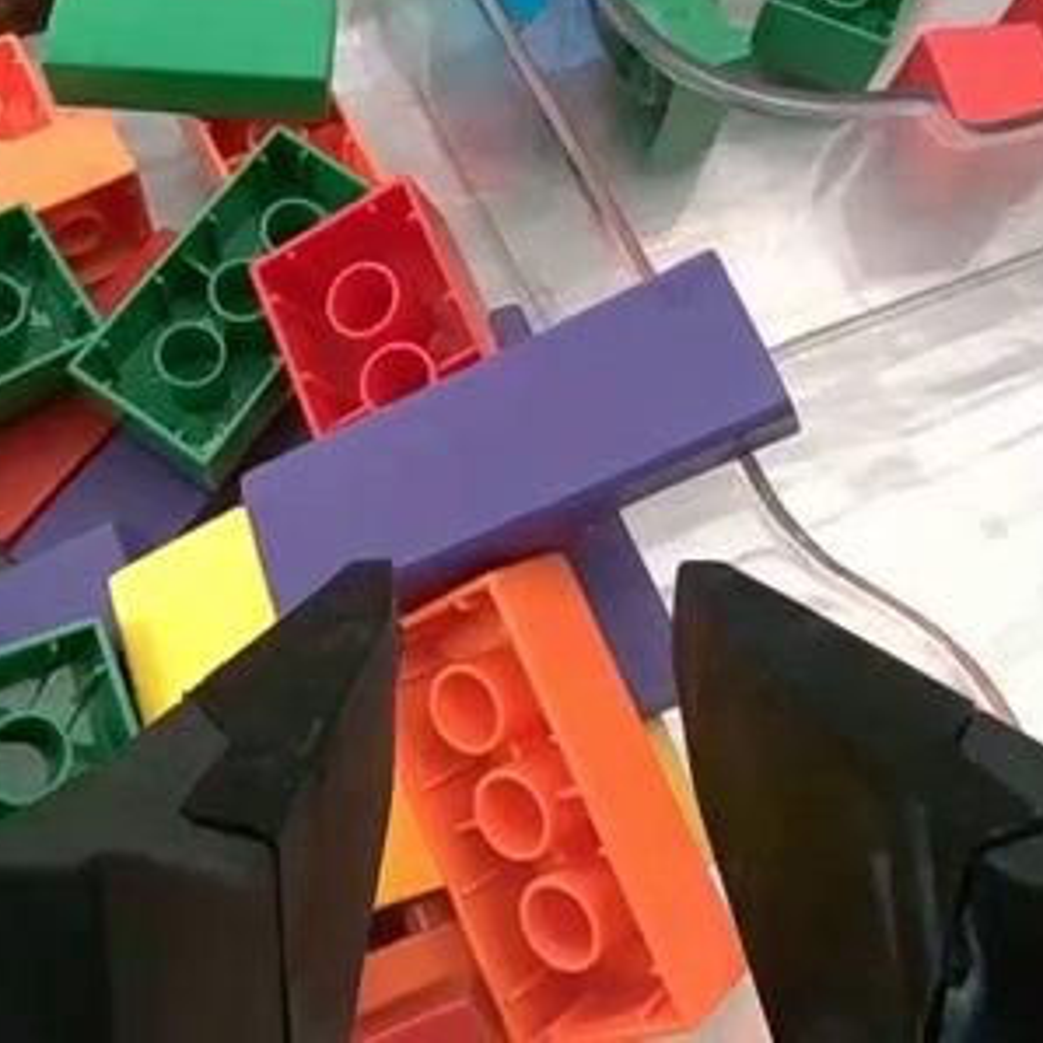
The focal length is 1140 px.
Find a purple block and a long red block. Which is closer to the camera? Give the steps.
Purple block: pixel (456, 484), depth ~ 15.4 cm
Long red block: pixel (365, 288), depth ~ 19.0 cm
Compare the depths: 15.4 < 19.0
Closer: purple block
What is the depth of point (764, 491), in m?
0.247
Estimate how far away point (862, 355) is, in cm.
26.3
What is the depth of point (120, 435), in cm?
22.9
